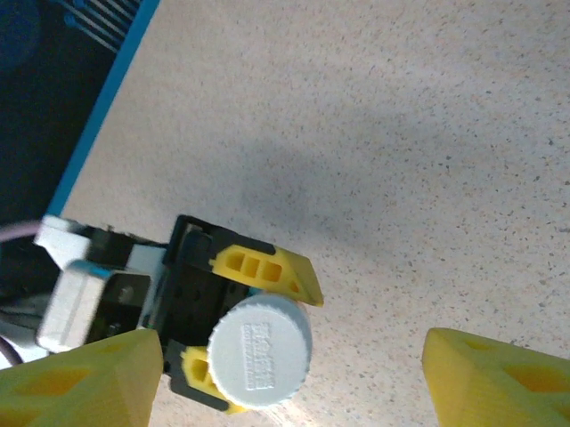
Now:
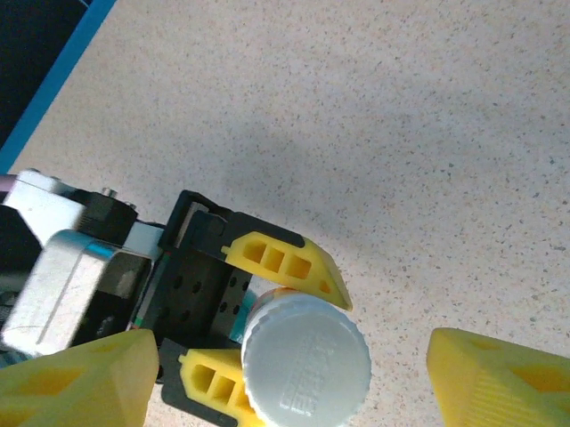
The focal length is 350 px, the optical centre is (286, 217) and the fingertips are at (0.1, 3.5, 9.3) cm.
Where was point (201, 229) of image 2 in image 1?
[191, 246]
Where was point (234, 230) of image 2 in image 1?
[218, 245]
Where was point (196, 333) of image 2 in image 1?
[202, 333]
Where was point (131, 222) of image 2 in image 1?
[129, 248]
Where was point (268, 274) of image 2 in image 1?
[247, 279]
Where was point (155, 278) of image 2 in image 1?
[160, 290]
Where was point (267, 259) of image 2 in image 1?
[246, 267]
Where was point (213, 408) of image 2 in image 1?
[209, 394]
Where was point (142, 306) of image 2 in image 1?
[152, 313]
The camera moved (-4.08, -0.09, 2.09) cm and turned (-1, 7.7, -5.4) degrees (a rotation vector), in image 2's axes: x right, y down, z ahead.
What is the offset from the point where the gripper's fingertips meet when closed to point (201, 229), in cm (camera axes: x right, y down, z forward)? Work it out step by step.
Same point in image 1: (191, 246)
Lens distortion: small
Without the rotation = (191, 246) rotated by (1, -7.7, 5.4) degrees = (136, 229)
Shift in x = 136 − 201 = -65 px
Pixels from centre = 136 − 286 = -150 px
Depth = (focal length × move right − pixels from centre × move ahead) / shift = (350 × (-4.08) − (-150) × 2.09) / (-65) = (-1428 − (-313.5)) / (-65) = -1114.5 / (-65) = 17.1 cm
Right of the camera = (x − centre x) × depth / focal length = (201 − 286) × 17.1 / 350 = -4.2 cm
Down from the camera = (y − centre y) × depth / focal length = (229 − 217) × 17.1 / 350 = 0.6 cm
Offset = (right, down, depth) − fingertips = (-4.2, 0.6, 17.1) − (0.1, 3.5, 9.3) = (-4.3, -2.9, 7.8) cm
Would closing now pinch that exact spot? no
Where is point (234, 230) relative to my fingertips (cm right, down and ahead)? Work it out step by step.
Same point in image 1: (218, 245)
Lens distortion: small
Without the rotation = (218, 245) rotated by (1, -7.7, 5.4) degrees = (166, 231)
Shift in x = 166 − 234 = -68 px
Pixels from centre = 166 − 286 = -120 px
Depth = (focal length × move right − pixels from centre × move ahead) / shift = (350 × (-4.08) − (-120) × 2.09) / (-68) = (-1428 − (-250.8)) / (-68) = -1177.2 / (-68) = 17.3 cm
Right of the camera = (x − centre x) × depth / focal length = (234 − 286) × 17.3 / 350 = -2.6 cm
Down from the camera = (y − centre y) × depth / focal length = (230 − 217) × 17.3 / 350 = 0.6 cm
Offset = (right, down, depth) − fingertips = (-2.6, 0.6, 17.3) − (0.1, 3.5, 9.3) = (-2.7, -2.9, 8.0) cm
Would closing now pinch that exact spot? no
